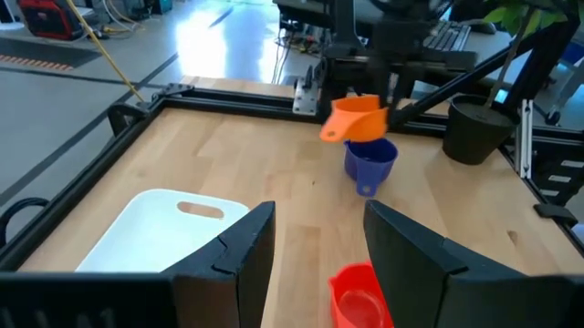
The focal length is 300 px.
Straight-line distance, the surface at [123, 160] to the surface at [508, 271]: 55.5 cm.
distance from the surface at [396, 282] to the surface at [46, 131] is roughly 261.8 cm
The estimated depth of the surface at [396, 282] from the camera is 8.1 cm.
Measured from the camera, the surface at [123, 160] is 50.0 cm away.
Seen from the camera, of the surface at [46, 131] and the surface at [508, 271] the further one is the surface at [46, 131].
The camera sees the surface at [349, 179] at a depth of 50.7 cm.
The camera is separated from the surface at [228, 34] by 403.8 cm.
